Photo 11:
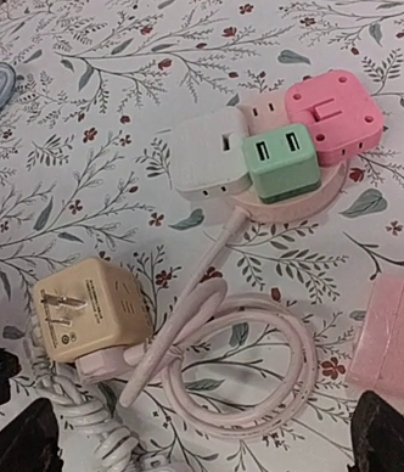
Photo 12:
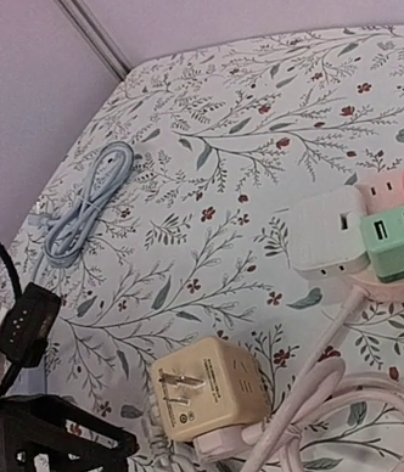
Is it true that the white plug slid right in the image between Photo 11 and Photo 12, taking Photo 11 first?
Yes.

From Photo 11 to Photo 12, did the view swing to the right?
No.

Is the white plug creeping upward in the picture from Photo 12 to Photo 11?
Yes.

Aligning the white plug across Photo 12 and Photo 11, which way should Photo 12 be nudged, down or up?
Up.

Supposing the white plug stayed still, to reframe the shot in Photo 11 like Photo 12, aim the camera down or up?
Up.

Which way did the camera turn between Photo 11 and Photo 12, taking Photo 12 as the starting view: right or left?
Right.

